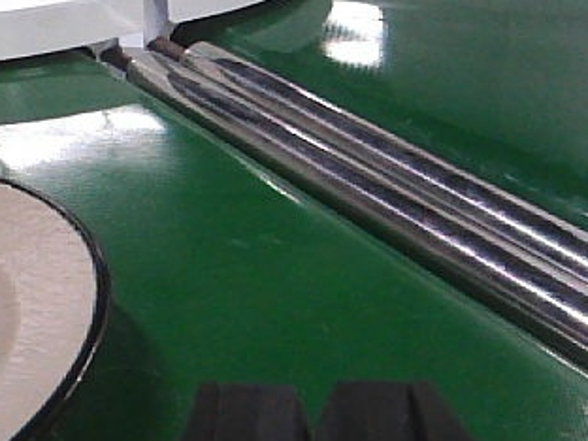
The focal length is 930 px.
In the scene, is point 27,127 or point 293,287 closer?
point 293,287

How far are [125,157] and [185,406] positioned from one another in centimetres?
19.0

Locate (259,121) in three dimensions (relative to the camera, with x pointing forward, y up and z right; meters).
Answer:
(0.526, 0.056, -0.020)

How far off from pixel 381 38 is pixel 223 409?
1.856 feet

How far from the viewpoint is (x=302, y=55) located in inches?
24.20

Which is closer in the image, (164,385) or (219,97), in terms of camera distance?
(164,385)

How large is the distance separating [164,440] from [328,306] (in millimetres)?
92

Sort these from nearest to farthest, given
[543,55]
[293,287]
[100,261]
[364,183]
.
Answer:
[100,261] < [293,287] < [364,183] < [543,55]

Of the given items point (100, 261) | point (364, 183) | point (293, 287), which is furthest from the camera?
point (364, 183)

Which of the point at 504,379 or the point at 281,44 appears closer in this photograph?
the point at 504,379

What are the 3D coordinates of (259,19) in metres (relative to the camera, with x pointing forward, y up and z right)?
(0.672, 0.145, -0.025)

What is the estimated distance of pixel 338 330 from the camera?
14.34 inches

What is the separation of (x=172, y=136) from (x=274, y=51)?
14.0cm

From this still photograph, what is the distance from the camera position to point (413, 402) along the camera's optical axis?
0.108 meters

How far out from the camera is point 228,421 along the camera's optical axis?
10.3cm

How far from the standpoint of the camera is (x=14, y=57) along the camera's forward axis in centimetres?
58.8

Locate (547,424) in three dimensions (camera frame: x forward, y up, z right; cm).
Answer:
(32.3, -7.1, 8.7)

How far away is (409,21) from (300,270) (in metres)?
0.338

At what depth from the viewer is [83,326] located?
1.004 ft

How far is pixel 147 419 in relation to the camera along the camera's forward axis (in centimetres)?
32.2

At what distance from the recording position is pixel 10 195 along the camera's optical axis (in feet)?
1.174

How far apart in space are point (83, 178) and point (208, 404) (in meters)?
0.371

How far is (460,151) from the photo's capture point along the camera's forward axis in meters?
0.501
